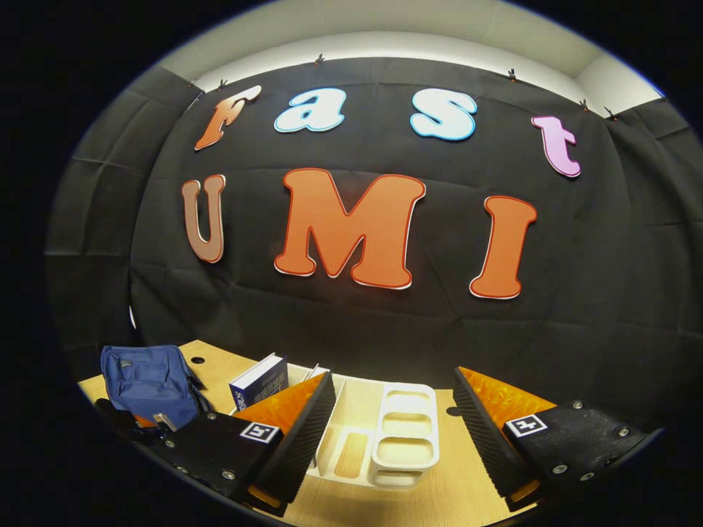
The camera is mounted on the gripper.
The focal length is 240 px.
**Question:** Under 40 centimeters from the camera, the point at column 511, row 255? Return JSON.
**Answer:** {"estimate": false}

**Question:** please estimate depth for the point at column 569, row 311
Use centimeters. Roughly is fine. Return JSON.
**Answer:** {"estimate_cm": 48}

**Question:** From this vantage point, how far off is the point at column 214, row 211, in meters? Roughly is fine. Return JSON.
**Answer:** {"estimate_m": 0.61}

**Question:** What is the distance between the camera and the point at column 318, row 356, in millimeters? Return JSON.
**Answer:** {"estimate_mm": 676}

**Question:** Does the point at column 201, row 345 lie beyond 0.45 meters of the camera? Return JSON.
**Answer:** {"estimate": true}

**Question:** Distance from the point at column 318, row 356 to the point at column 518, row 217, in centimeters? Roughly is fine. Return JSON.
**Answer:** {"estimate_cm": 75}

